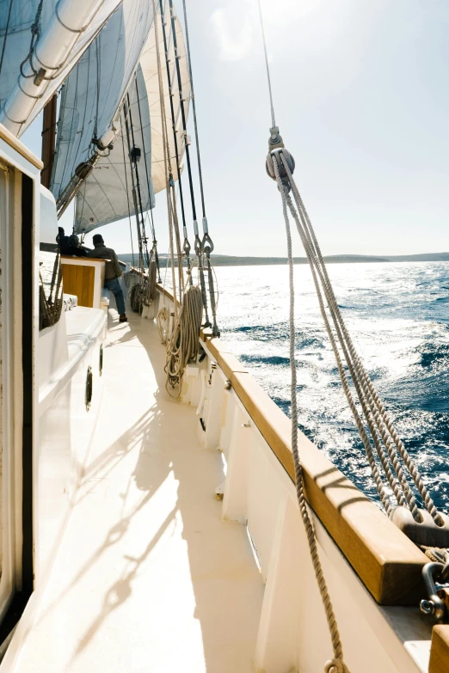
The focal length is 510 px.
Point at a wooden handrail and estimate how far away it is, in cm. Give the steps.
Pixel: (330, 494)
Opposite edges: (157, 285), (418, 600)
Apparent size = sqrt((418 - 157)^2 + (600 - 285)^2) = 409 px
Actual size: about 179.5 cm
Distance from the camera = focal length * actual size / apparent size = 510 * 179.5 / 409 = 223.8 cm
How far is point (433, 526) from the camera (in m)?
2.190
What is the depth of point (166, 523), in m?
3.396
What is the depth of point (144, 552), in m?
3.168
